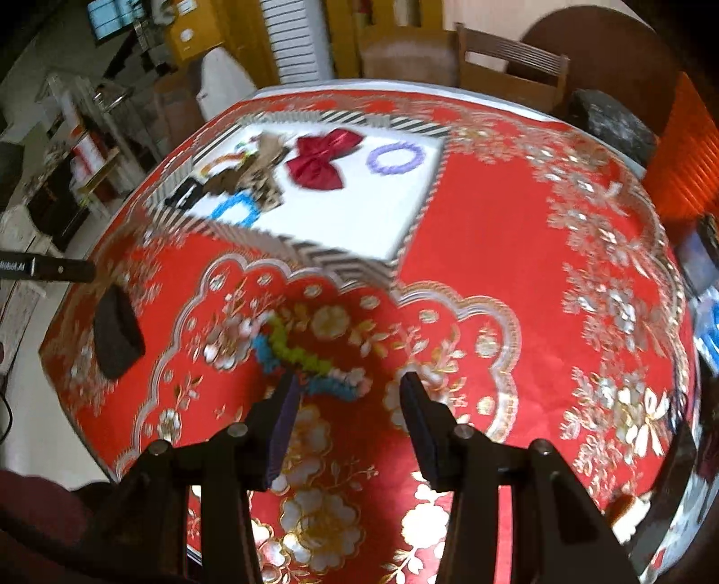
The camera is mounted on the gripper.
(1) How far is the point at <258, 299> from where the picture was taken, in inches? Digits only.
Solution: 8.6
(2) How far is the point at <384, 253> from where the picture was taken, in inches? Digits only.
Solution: 8.8
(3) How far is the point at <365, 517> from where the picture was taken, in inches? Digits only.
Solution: 5.3
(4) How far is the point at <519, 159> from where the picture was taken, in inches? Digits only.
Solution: 11.2
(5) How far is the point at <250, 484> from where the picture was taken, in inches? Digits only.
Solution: 2.5
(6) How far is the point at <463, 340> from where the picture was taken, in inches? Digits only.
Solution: 7.2
